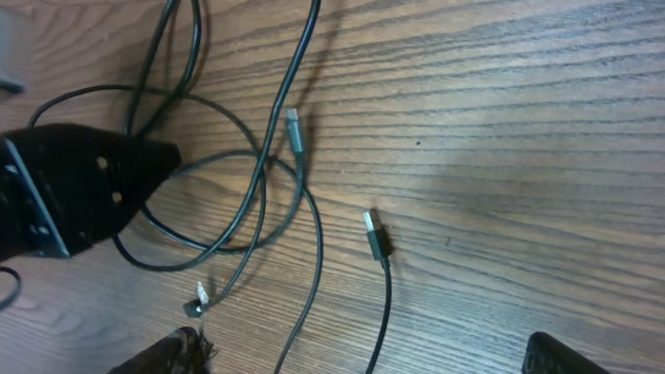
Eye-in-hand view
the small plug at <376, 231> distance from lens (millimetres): 250
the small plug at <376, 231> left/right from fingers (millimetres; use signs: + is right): +2
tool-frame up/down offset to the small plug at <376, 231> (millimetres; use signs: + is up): -47
